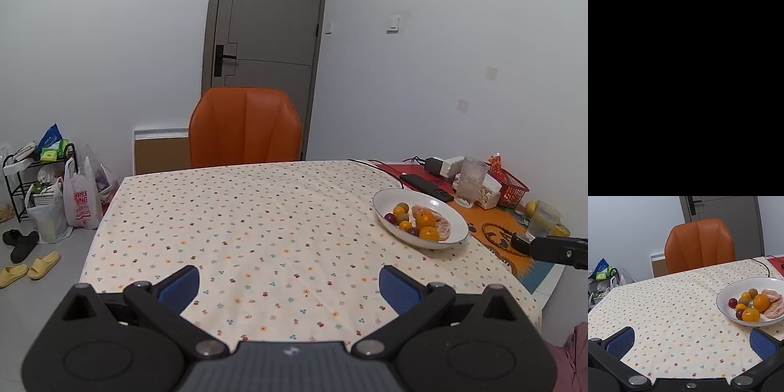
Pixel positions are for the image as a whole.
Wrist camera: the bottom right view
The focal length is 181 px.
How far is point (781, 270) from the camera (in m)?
0.587
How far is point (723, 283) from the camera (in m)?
0.589
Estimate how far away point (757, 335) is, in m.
0.113
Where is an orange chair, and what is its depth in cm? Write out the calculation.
Position in the image: (699, 246)
Opposite edges: (664, 251), (732, 237)
Size in pixels = sqrt((732 - 664)^2 + (251 - 237)^2) = 69 px
Real size: about 45.8 cm
Distance = focal length * real size / size in pixels = 181 * 45.8 / 69 = 120.1 cm
